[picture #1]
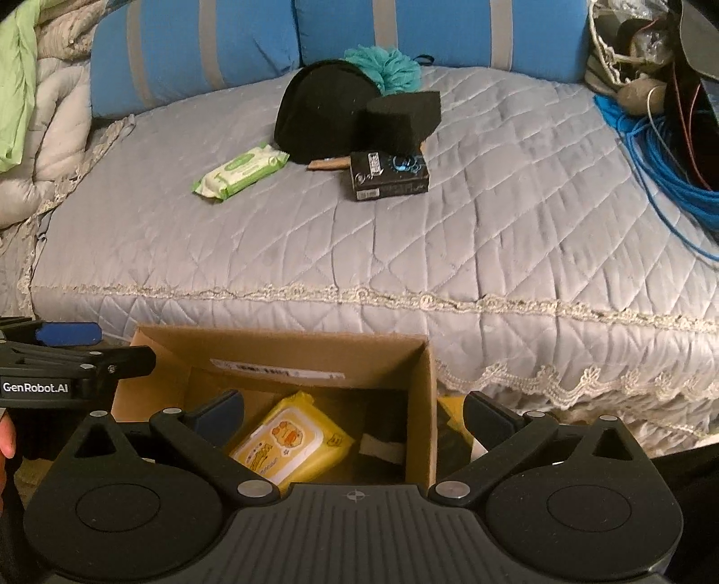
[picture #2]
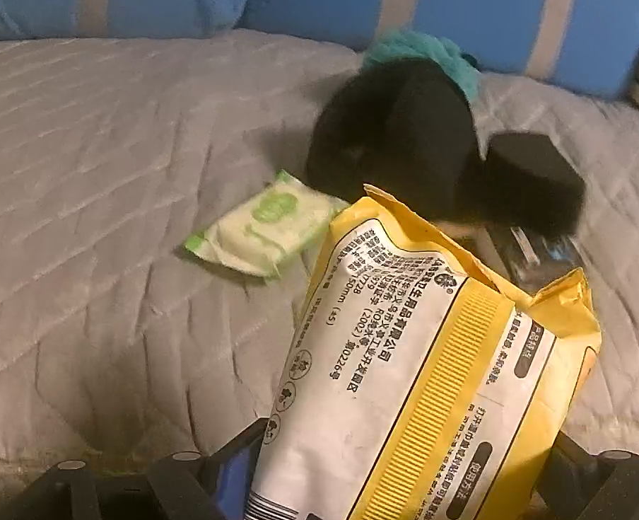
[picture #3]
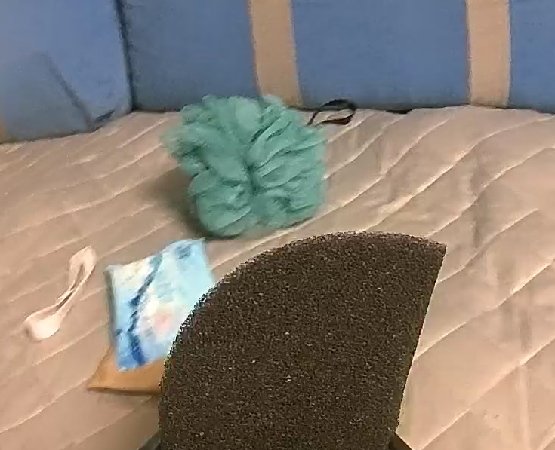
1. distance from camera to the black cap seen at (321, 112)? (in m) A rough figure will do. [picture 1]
0.33 m.
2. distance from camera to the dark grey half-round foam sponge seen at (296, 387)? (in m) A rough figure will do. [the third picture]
0.12 m.
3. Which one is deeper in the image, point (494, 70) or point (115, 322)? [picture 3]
Point (494, 70).
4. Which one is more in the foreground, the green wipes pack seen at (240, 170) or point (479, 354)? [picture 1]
Point (479, 354).
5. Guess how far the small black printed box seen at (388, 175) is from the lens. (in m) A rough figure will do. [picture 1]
0.30 m.
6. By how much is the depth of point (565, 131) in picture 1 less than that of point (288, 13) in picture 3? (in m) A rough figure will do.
0.20 m.
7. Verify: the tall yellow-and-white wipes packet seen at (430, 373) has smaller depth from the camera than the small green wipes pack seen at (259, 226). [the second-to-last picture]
Yep.
